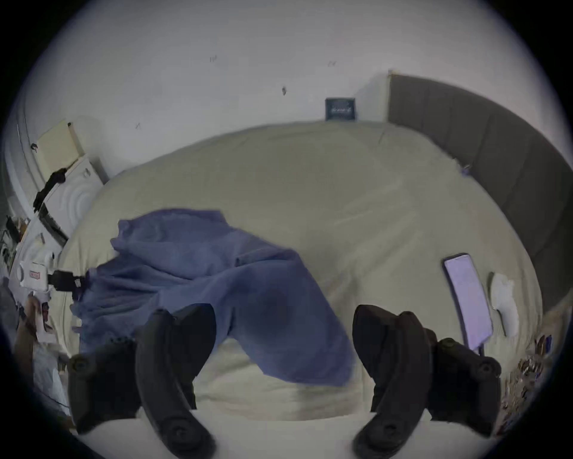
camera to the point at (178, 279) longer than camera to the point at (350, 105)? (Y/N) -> N
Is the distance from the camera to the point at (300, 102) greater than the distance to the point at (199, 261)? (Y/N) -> Y
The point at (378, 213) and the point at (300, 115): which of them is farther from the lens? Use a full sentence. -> Given the point at (378, 213) and the point at (300, 115), the farther one from the lens is the point at (300, 115).
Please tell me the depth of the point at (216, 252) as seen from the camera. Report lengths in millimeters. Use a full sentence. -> The depth of the point at (216, 252) is 243 mm.
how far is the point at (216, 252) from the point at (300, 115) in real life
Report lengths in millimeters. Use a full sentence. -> The point at (300, 115) and the point at (216, 252) are 900 mm apart.
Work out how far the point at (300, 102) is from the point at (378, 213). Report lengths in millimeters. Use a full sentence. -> In the real scene, the point at (300, 102) and the point at (378, 213) are separated by 825 mm, point to point.
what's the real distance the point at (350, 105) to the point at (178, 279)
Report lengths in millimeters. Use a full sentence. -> The distance separating the point at (350, 105) and the point at (178, 279) is roughly 1091 mm.
